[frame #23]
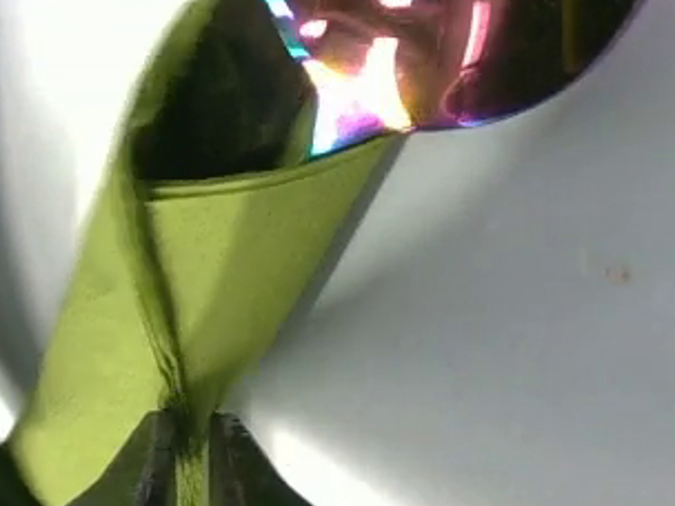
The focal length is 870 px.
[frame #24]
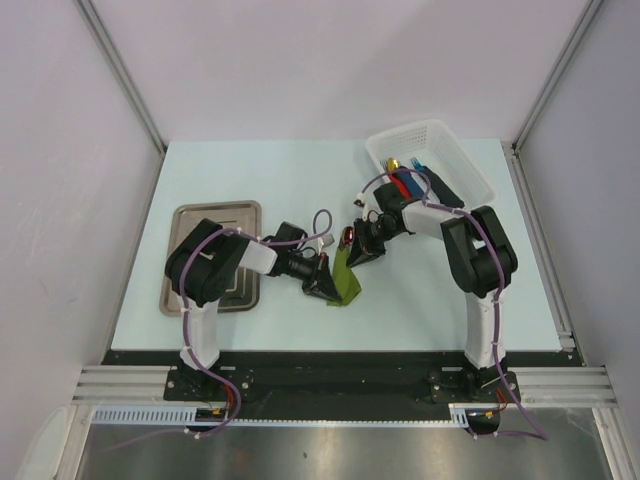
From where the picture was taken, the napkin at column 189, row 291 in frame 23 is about 129 mm away.
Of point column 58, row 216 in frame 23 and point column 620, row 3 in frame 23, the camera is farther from point column 58, row 216 in frame 23.
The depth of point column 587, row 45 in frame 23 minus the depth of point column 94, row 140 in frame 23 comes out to -66 mm.
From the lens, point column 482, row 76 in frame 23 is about 86 mm away.
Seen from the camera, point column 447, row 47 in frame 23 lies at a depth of 86 mm.
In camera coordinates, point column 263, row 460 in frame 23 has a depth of 115 mm.
